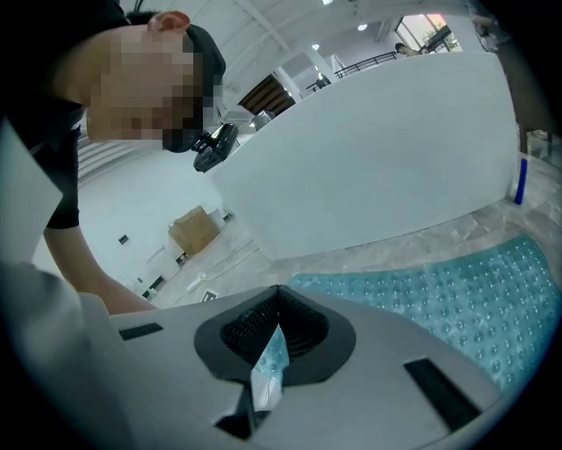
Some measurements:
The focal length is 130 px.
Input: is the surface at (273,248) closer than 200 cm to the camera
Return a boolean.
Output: true
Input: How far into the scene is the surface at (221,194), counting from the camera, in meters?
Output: about 0.630 m
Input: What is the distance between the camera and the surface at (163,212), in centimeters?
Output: about 234.4 cm
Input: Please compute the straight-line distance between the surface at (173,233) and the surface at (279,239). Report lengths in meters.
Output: about 2.617 m
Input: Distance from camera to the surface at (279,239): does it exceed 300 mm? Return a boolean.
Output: true
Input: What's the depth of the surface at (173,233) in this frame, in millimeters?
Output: about 2205 mm
